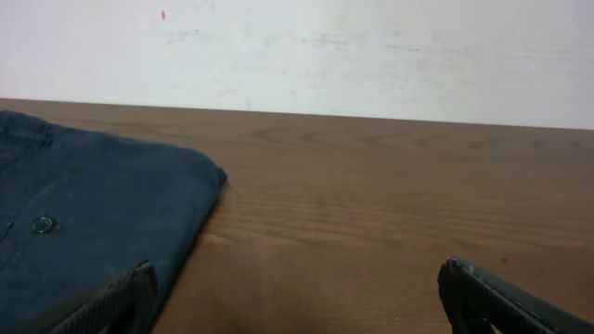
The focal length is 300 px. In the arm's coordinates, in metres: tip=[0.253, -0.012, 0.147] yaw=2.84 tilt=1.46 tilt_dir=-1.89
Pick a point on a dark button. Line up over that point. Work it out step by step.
Dark button: at (43, 223)
Where the gripper would land: below the image
Gap right in the image ≈ -0.206 m
Gap up in the image ≈ 0.126 m
Image right, in the arm's axes = (cos(yaw), sin(yaw)) = (cos(2.84), sin(2.84)) = (-0.955, 0.297)
Image up, in the arm's axes = (-sin(yaw), cos(yaw)) = (-0.297, -0.955)
Move = gap right · image right + gap up · image up = -0.206 · (-0.955, 0.297) + 0.126 · (-0.297, -0.955) = (0.159, -0.182) m
New position = tip + move = (0.253, -0.012) + (0.159, -0.182) = (0.412, -0.194) m
Length of the move = √(0.159² + (-0.182)²) = 0.242 m
Lined up already (within 0.02 m)? 0.242 ≥ 0.02, so no
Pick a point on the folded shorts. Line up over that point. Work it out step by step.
Folded shorts: at (84, 223)
Where the gripper would land: below the image
Gap right in the image ≈ -0.175 m
Gap up in the image ≈ 0.130 m
Image right, in the arm's axes = (cos(yaw), sin(yaw)) = (cos(2.84), sin(2.84)) = (-0.955, 0.297)
Image up, in the arm's axes = (-sin(yaw), cos(yaw)) = (-0.297, -0.955)
Move = gap right · image right + gap up · image up = -0.175 · (-0.955, 0.297) + 0.130 · (-0.297, -0.955) = (0.129, -0.176) m
New position = tip + move = (0.253, -0.012) + (0.129, -0.176) = (0.382, -0.188) m
Length of the move = √(0.129² + (-0.176)²) = 0.218 m
Lined up already (within 0.02 m)? 0.218 ≥ 0.02, so no
